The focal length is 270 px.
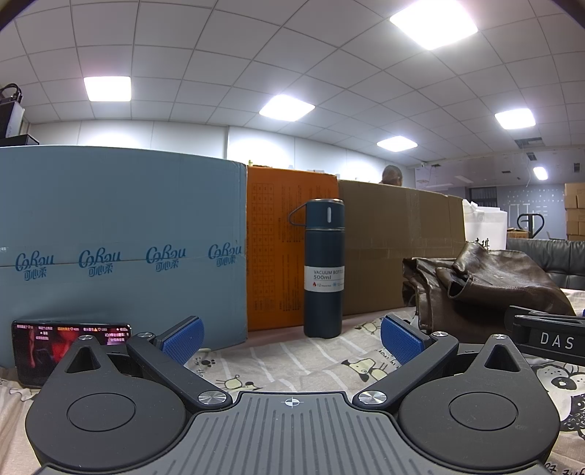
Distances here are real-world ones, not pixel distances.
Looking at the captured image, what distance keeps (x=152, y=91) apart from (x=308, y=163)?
2.79m

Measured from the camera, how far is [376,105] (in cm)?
311.4

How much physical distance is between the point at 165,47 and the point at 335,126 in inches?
110.67

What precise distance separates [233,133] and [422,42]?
3.07 m

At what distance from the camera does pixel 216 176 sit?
1.199 feet

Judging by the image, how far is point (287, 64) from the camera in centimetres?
233.5

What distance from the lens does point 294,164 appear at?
4401 millimetres

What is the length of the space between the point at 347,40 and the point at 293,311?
2.48 meters

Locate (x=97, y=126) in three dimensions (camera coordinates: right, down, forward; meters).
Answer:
(-2.911, -1.834, 2.920)

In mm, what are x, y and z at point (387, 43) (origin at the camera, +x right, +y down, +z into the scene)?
(839, -1877, 1831)

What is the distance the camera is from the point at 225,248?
379 mm

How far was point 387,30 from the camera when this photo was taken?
5.423 feet

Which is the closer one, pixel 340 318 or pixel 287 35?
pixel 340 318

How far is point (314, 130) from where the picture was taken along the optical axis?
13.637ft

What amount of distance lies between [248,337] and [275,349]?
77 millimetres

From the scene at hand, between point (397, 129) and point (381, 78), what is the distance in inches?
58.78

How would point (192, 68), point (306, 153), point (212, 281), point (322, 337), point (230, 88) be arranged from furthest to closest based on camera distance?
point (306, 153)
point (230, 88)
point (192, 68)
point (322, 337)
point (212, 281)

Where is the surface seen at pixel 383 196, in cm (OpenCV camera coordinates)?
(19.4, -11.8, 56.9)

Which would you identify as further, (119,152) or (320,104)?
(320,104)

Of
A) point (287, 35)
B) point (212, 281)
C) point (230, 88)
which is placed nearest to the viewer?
point (212, 281)

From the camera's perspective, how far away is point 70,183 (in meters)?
0.23

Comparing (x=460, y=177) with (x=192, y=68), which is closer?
(x=192, y=68)

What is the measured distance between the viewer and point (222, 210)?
1.227ft
